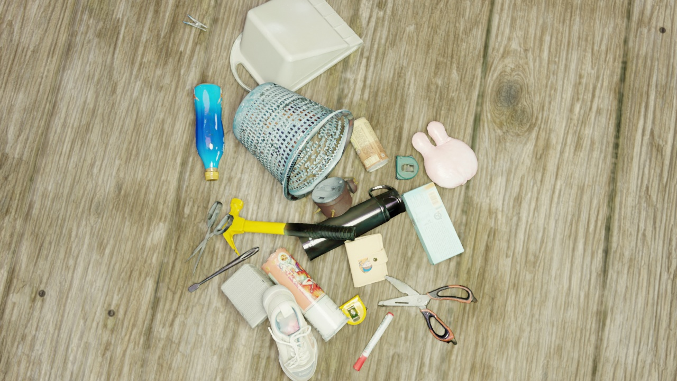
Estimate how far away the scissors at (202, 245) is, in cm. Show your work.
Edges: (232, 216), (192, 271)
Real size parallel to the image plane ≈ 15.1 cm
Size in pixels = √((232 - 192)² + (271 - 216)²) = 68 px
Focal length ≈ 490 px
Distance = focal length × real size / size in pixels = 490 × 15.1 / 68 = 108.8 cm
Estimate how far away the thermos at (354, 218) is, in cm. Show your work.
Edges: (302, 246), (398, 193)
Real size parallel to the image plane ≈ 24.8 cm
Size in pixels = √((398 - 302)² + (246 - 193)²) = 110 px
Distance = focal length × real size / size in pixels = 490 × 24.8 / 110 = 110.5 cm
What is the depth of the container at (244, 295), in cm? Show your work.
Edges: (232, 274), (267, 317)
Real size parallel to the image plane ≈ 12.0 cm
Size in pixels = √((267 - 232)² + (317 - 274)²) = 55 px
Distance = focal length × real size / size in pixels = 490 × 12.0 / 55 = 106.9 cm
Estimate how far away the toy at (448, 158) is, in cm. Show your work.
Edges: (428, 123), (471, 178)
Real size parallel to the image plane ≈ 16.0 cm
Size in pixels = √((471 - 428)² + (178 - 123)²) = 70 px
Distance = focal length × real size / size in pixels = 490 × 16.0 / 70 = 112.0 cm
